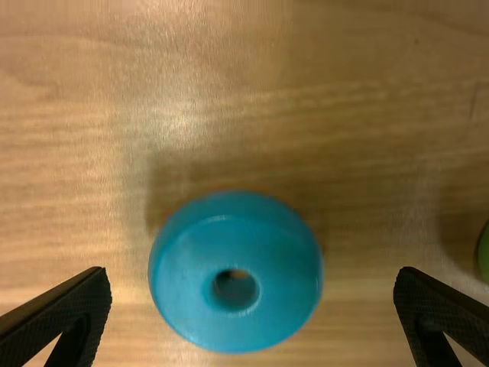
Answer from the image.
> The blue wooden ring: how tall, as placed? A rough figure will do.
roughly 2 cm
